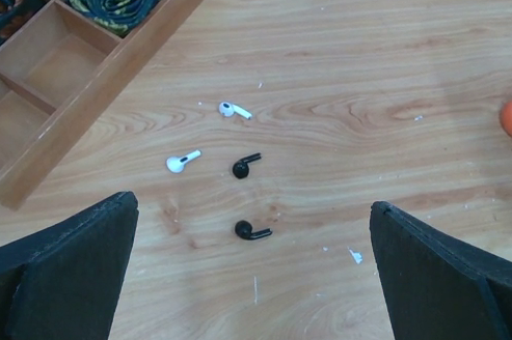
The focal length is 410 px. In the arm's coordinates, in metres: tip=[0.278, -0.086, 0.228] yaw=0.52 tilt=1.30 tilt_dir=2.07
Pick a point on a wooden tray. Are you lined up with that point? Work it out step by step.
Wooden tray: at (0, 116)
Going straight down, the gripper lands at: (238, 282)
Error right in the image ≈ -0.231 m
Error up in the image ≈ 0.142 m
Image right, in the arm's axes = (cos(yaw), sin(yaw)) = (cos(0.52), sin(0.52)) = (0.868, 0.497)
Image up, in the arm's axes = (-sin(yaw), cos(yaw)) = (-0.497, 0.868)
Move = error right × image right + error up × image up = -0.231 × (0.868, 0.497) + 0.142 × (-0.497, 0.868) = (-0.271, 0.008) m
Target = tip + move = (0.278, -0.086) + (-0.271, 0.008) = (0.007, -0.078) m
Length of the move = √((-0.271)² + 0.008²) = 0.271 m
Lined up (within 0.02 m)? 0.271 ≥ 0.02, so no
